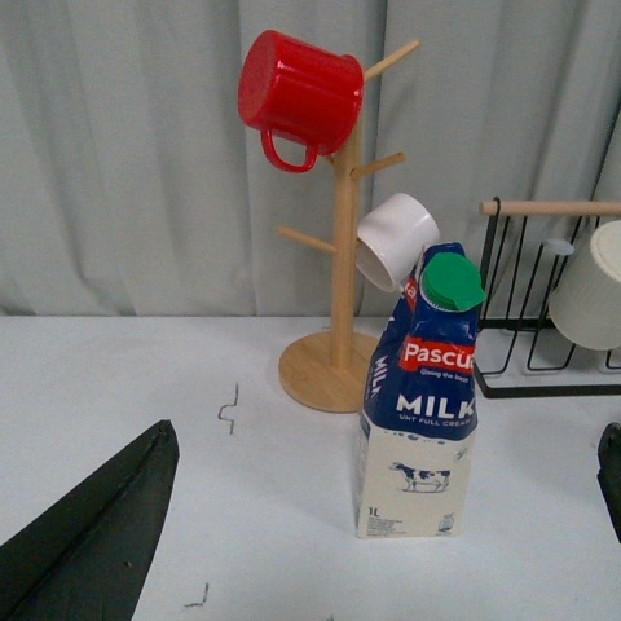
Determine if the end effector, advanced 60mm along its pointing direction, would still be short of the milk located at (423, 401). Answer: yes
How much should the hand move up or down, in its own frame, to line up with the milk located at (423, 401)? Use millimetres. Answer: Go 114mm down.
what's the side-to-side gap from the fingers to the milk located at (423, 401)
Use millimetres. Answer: Looks like 43mm right.
